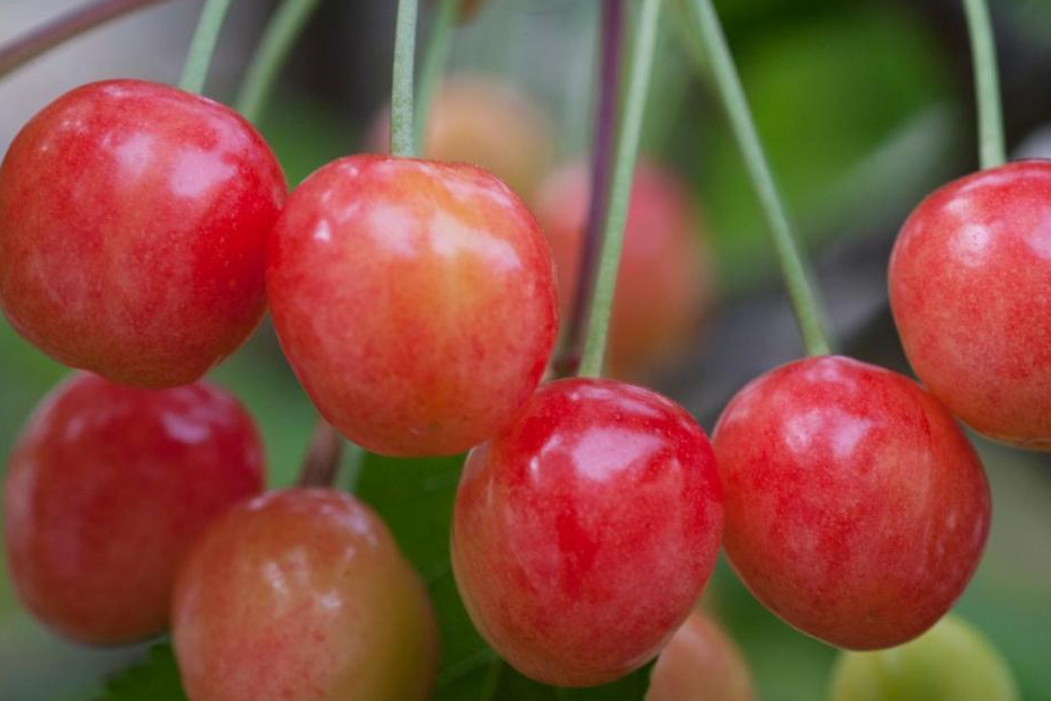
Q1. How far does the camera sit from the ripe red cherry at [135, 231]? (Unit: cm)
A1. 15.4 cm

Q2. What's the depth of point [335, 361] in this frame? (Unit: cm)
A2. 14.8 cm

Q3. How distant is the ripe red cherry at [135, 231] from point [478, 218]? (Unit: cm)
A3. 2.2 cm

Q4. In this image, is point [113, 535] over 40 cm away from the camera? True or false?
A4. false

